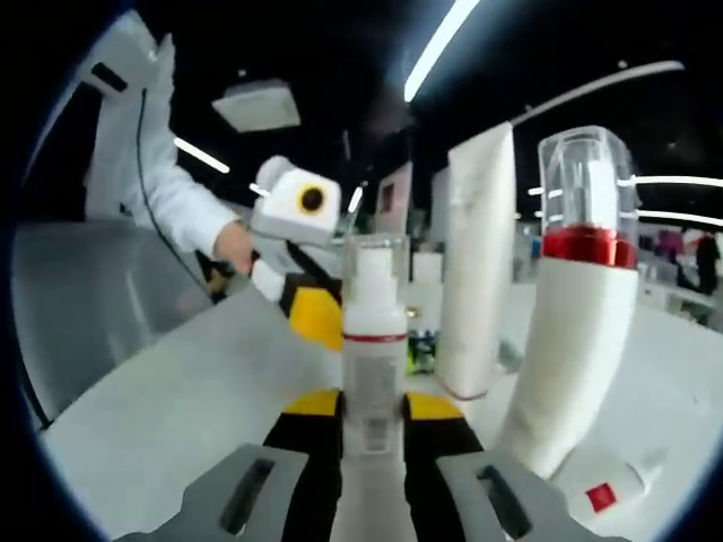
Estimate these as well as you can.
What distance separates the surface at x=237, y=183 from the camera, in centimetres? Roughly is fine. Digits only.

376

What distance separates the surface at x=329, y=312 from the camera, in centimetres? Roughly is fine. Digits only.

13

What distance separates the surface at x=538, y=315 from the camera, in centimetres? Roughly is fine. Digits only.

8

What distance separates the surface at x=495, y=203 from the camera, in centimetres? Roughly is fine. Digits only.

10

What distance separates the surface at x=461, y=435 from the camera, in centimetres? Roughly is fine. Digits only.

7

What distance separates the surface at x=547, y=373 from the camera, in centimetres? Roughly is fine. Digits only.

7

